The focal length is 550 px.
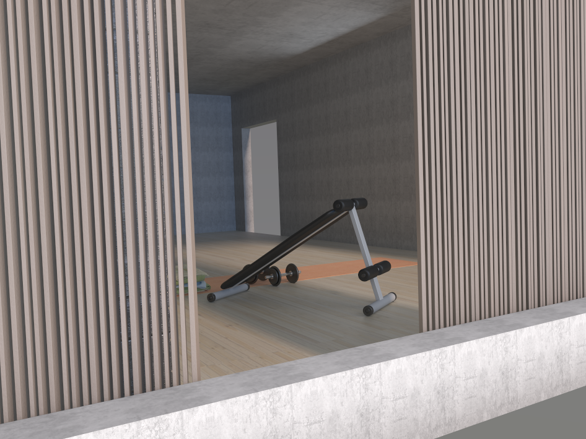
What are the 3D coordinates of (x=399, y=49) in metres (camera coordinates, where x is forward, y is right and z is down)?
(6.84, 1.33, -2.11)

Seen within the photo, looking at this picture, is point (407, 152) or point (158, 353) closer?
point (158, 353)

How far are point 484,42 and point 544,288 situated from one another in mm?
1135

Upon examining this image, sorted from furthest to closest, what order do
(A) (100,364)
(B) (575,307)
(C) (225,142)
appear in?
(C) (225,142)
(B) (575,307)
(A) (100,364)

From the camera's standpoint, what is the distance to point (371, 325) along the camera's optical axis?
3288 mm

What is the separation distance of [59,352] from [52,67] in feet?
2.55

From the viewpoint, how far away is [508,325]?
2.19 meters

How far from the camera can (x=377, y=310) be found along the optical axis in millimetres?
3611

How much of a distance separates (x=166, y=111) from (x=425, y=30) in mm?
1119

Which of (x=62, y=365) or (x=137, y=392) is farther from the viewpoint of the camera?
(x=137, y=392)

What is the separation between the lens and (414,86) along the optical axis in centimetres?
214

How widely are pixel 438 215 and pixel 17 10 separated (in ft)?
5.24

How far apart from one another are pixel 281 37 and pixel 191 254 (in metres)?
5.88

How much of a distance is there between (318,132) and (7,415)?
743 cm

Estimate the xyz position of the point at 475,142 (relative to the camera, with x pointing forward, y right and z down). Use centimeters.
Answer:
(227, 75, -32)

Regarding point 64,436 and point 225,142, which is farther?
point 225,142

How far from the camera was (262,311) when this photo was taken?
375cm

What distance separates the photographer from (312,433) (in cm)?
166

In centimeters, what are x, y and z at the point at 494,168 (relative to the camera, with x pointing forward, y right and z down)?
(234, 85, -22)

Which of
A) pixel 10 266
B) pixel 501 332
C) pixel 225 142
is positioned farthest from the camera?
pixel 225 142

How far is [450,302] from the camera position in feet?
7.32

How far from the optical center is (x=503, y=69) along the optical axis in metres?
2.37

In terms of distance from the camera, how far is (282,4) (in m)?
5.73
